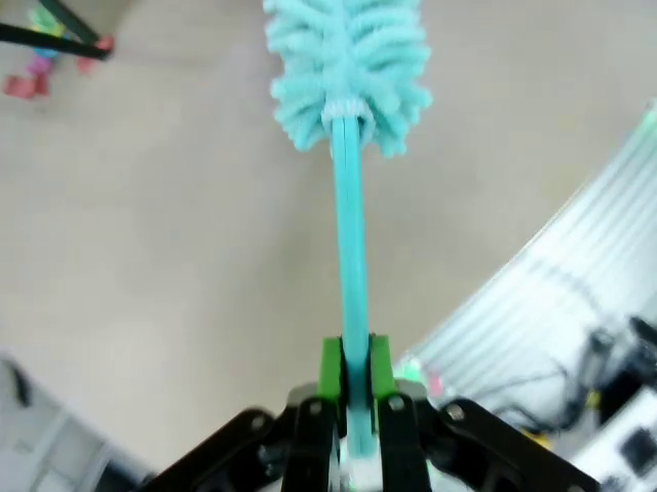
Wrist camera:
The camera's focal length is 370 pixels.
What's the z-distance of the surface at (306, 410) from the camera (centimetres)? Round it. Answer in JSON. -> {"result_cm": 10}
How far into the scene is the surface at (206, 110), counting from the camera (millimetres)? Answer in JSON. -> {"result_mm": 272}
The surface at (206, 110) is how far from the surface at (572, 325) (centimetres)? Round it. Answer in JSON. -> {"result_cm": 61}
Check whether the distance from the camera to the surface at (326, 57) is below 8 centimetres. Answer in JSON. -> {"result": false}
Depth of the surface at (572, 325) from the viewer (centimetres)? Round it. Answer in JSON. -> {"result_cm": 53}
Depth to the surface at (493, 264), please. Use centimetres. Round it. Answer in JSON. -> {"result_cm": 33}
